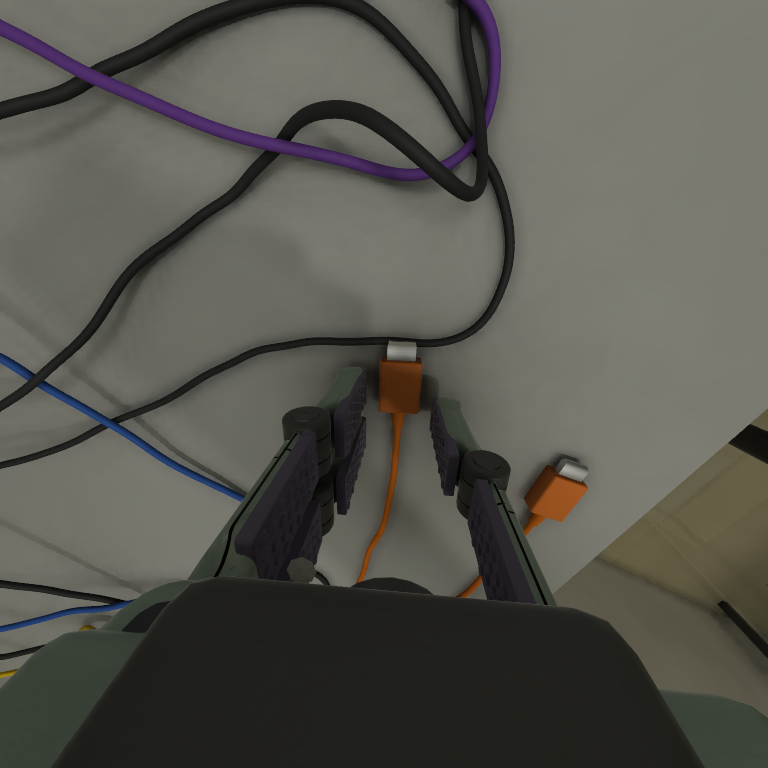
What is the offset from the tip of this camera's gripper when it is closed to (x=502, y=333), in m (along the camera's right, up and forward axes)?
(0.053, 0.045, 0.015)

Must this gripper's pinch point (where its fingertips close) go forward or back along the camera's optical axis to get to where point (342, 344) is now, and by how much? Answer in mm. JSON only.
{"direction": "forward", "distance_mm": 18}

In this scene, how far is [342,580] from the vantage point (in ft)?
0.72

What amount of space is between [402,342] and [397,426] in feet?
0.15

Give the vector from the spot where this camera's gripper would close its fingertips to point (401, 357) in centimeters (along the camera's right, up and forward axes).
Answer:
(0.3, 3.3, 1.4)

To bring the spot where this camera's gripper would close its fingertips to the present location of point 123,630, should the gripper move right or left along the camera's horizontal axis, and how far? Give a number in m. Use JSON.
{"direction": "left", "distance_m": 0.039}

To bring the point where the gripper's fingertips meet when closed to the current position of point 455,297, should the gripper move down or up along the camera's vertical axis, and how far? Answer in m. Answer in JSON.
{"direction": "up", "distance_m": 0.062}

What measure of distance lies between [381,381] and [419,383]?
19 millimetres

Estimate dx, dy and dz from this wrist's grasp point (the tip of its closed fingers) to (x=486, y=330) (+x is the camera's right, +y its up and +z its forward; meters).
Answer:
(0.045, 0.047, 0.015)

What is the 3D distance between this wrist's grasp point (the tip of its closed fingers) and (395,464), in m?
0.05

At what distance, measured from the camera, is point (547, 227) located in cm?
12.8

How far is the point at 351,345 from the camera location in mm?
150

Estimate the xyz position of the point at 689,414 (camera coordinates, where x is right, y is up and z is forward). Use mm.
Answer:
(161, -16, 155)

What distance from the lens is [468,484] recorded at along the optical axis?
94 millimetres

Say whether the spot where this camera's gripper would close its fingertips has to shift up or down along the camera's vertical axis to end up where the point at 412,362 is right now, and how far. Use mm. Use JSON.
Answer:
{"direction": "up", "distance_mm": 31}

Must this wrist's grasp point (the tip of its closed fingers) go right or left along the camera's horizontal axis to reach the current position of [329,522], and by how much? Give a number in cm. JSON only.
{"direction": "left", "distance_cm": 2.6}

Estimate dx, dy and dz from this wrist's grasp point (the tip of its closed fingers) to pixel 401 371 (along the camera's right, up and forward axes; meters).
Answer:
(0.002, 0.027, 0.012)

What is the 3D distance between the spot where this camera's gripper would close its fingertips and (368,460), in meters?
0.06

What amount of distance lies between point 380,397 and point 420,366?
0.03 m

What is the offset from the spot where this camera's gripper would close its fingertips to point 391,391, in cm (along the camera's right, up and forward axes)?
(-0.2, 1.7, 1.7)
